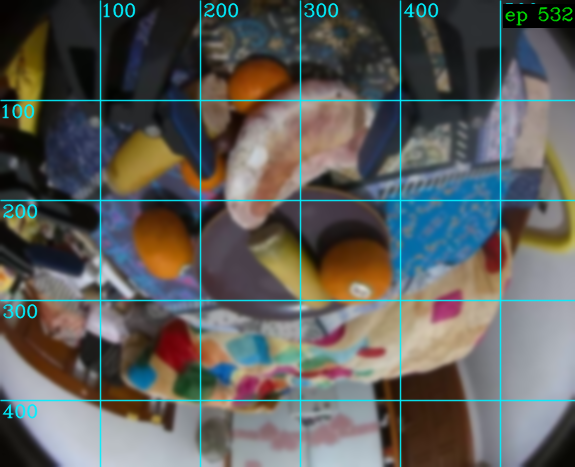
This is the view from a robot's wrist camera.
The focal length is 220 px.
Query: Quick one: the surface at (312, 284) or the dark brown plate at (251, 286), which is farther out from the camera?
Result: the dark brown plate at (251, 286)
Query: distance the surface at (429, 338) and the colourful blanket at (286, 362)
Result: about 0.401 metres
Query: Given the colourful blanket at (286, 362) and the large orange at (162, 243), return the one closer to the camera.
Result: the large orange
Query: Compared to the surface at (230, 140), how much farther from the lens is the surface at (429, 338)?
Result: about 0.350 metres
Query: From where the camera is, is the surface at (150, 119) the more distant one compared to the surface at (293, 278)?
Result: no
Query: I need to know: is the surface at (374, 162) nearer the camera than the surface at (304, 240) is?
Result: yes
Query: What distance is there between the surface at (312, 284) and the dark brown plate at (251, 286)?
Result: about 0.079 metres
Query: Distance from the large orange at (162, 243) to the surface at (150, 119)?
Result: about 0.109 metres
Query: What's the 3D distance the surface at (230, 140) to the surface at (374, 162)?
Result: about 0.082 metres
